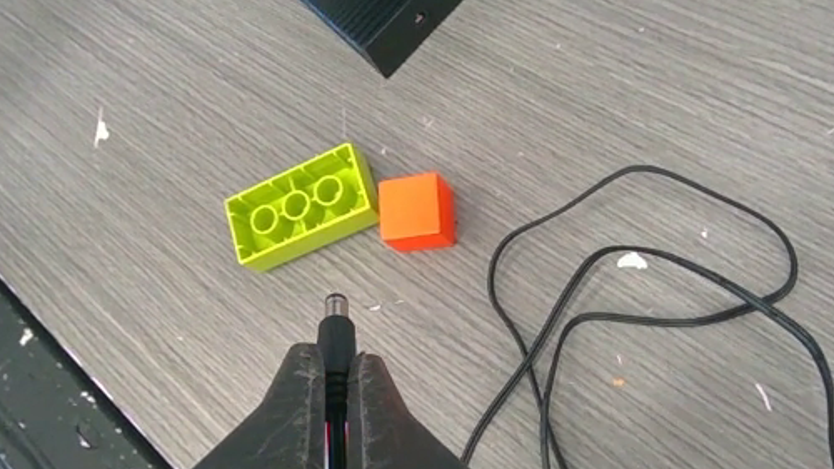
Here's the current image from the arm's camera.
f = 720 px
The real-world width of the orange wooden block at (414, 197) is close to 2.9 cm.
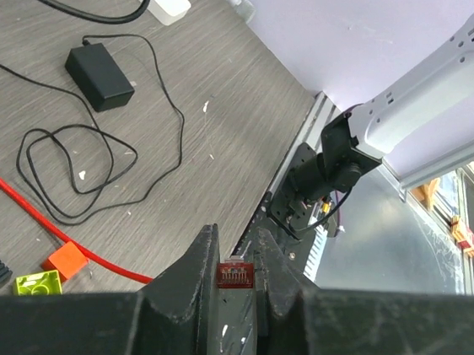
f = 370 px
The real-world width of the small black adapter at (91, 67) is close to 5.2 cm.
